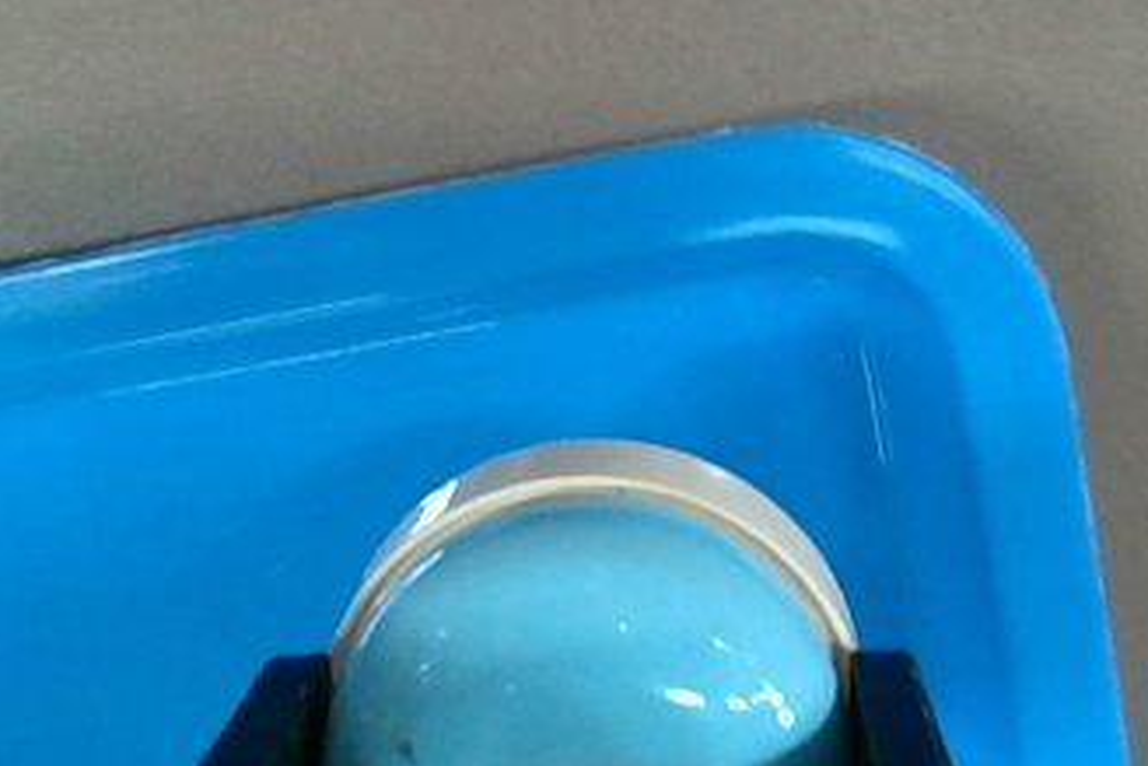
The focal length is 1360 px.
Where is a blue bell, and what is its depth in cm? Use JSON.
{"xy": [589, 757], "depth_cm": 12.9}
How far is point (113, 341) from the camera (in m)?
0.18
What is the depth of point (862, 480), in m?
0.21
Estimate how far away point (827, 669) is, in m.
0.14
